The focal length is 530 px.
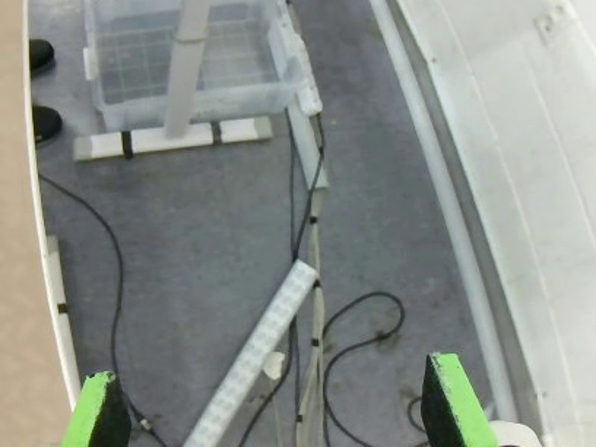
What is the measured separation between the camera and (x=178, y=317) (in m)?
1.167

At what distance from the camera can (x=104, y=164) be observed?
1.239m

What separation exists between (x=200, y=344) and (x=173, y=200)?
0.348 meters

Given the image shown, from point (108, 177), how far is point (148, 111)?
185mm

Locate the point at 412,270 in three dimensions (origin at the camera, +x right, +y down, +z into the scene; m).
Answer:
(0.299, 0.123, 1.362)

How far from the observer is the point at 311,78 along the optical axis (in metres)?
1.406

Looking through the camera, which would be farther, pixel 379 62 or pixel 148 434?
pixel 379 62

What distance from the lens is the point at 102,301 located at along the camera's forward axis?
3.721ft

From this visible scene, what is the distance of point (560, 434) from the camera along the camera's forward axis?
46.72 inches

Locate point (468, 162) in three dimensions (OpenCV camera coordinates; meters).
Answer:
(0.475, -0.171, 1.429)

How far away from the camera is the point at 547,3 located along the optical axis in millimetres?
1031

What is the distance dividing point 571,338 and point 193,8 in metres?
1.084

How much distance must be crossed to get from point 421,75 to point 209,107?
2.169ft

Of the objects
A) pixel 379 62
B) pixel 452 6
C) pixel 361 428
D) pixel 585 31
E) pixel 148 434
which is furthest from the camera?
pixel 379 62

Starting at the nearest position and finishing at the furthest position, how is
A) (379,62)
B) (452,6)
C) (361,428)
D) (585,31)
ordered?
(585,31), (361,428), (452,6), (379,62)

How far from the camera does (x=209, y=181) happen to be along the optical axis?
4.242 ft

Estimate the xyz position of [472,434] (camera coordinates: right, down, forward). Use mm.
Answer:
(35, 42, 96)

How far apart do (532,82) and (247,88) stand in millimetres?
689

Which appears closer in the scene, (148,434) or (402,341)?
(148,434)

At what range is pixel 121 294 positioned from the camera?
115.0 centimetres

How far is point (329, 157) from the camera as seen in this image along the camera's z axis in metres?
1.399

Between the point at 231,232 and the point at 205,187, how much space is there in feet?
0.429
